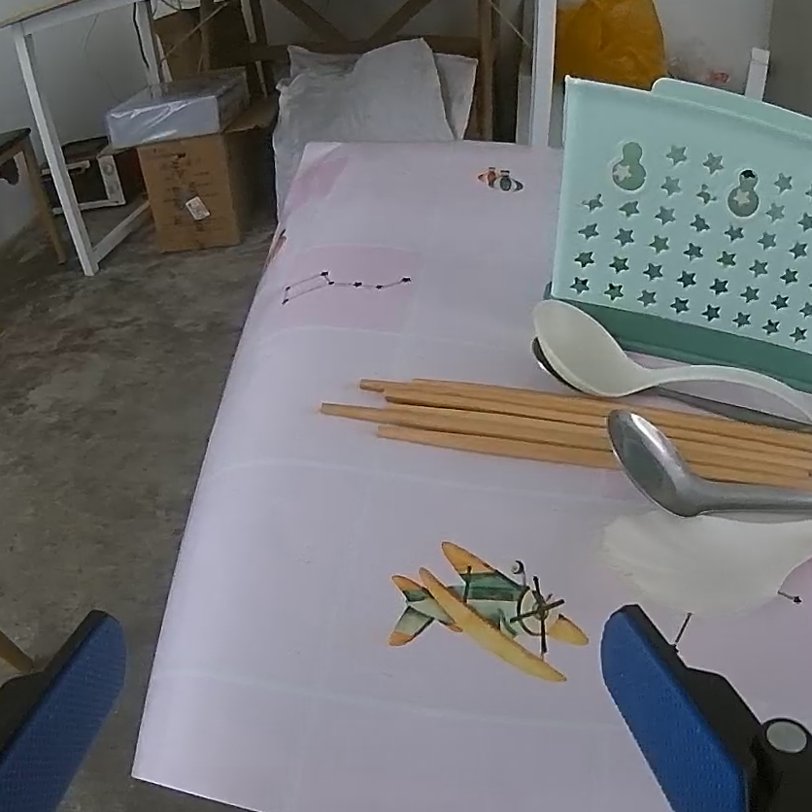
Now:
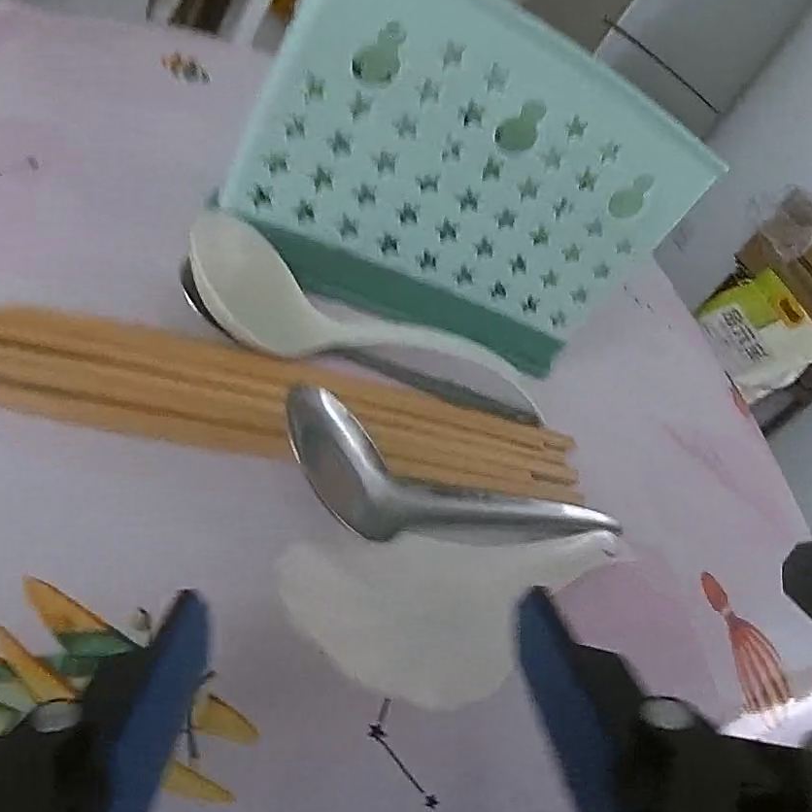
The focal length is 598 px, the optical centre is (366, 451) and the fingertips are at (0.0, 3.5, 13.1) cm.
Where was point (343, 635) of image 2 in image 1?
[653, 578]
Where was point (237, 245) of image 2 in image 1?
[569, 323]
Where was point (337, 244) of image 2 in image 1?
[643, 311]
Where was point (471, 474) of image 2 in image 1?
[757, 473]
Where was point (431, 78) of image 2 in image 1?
[669, 175]
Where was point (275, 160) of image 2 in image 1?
[583, 257]
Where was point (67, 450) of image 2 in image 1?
[466, 467]
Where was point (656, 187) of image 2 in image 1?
out of view
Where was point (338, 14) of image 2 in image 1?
[590, 145]
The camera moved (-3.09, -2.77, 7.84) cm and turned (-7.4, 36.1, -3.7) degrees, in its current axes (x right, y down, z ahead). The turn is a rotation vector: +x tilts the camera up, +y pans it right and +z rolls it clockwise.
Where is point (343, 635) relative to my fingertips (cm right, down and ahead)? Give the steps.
In image 1: (653, 578)
Lens distortion: too large to triangulate
Depth by eye ≈ 16.1 cm
Right of the camera = (x - centre x) * depth / focal length = (343 - 366) * 16.1 / 598 = -0.6 cm
Down from the camera = (y - centre y) * depth / focal length = (635 - 451) * 16.1 / 598 = 5.0 cm
Offset = (right, down, depth) - fingertips = (-0.6, 5.0, 16.1) - (0.0, 3.5, 13.1) = (-0.6, 1.5, 3.0) cm
Between the fingers? no
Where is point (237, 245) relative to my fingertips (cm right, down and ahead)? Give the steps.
In image 1: (569, 323)
Lens distortion: too large to triangulate
Depth by eye ≈ 20.3 cm
Right of the camera ≈ -4.6 cm
Down from the camera ≈ -7.4 cm
Offset = (right, down, depth) - fingertips = (-4.6, -7.4, 20.3) - (0.0, 3.5, 13.1) = (-4.6, -10.9, 7.2) cm
Between the fingers? no
